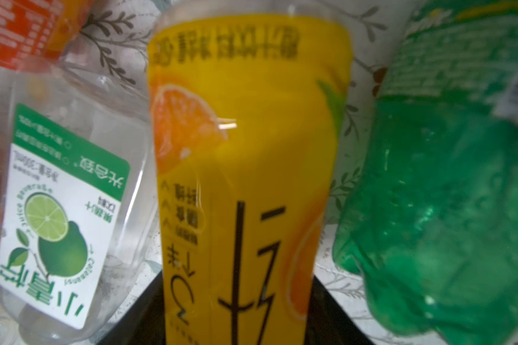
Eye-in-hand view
A tool is carried from the squashed green bottle at pixel 453,70 straight over to the orange label at pixel 17,21. Does it head left or right in the picture? Answer in JSON.
Answer:
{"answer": "left"}
Counting sideways only, which of the squashed green bottle at pixel 453,70 or the orange label at pixel 17,21 sits farther from the right side of the frame? Answer in JSON.
Answer:
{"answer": "the orange label"}
